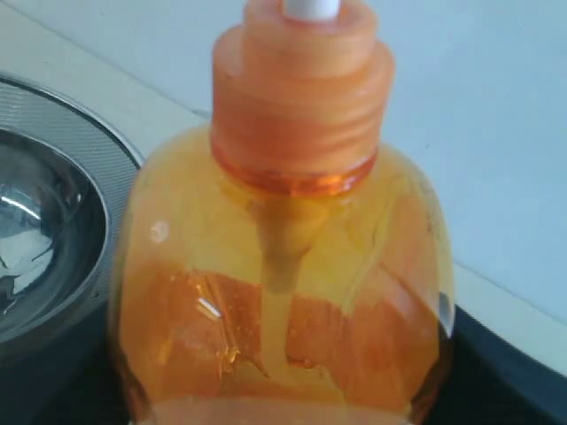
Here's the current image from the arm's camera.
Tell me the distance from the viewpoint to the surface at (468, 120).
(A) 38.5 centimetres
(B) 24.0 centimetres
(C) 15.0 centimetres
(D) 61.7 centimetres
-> A
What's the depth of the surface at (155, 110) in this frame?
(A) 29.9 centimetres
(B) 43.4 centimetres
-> B
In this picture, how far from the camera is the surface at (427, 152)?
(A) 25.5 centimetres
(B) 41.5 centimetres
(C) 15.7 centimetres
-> B
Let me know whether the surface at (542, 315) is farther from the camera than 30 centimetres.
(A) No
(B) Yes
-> B
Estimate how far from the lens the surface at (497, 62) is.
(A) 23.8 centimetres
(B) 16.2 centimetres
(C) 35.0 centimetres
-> C
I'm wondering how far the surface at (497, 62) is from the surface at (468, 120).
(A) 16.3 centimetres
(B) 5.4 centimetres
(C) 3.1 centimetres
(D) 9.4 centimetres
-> B
